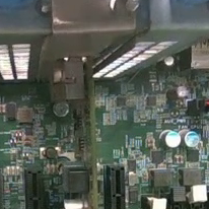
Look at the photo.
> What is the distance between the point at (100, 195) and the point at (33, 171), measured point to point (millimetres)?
37 mm.
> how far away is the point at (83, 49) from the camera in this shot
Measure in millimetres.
121 mm.
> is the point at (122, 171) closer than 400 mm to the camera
Yes.
